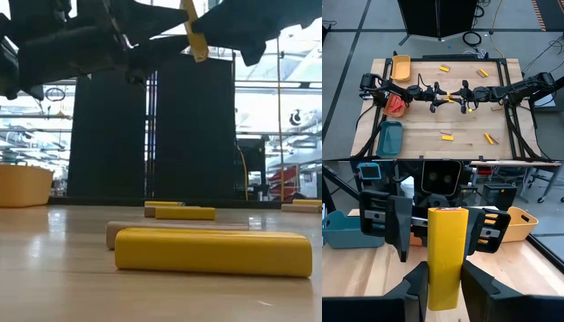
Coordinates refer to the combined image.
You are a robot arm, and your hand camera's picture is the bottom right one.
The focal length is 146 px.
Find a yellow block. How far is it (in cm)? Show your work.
Location: (445, 259)
Endpoints: (427, 258), (462, 259)
Apparent size = √((462 − 427)² + (259 − 258)²) = 35 px
Real size ≈ 2.3 cm
Distance from the camera = focal length × real size ÷ apparent size = 146 × 2.3 ÷ 35 = 9.6 cm
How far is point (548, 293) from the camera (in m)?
0.350
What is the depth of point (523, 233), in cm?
49.0
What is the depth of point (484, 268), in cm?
41.5
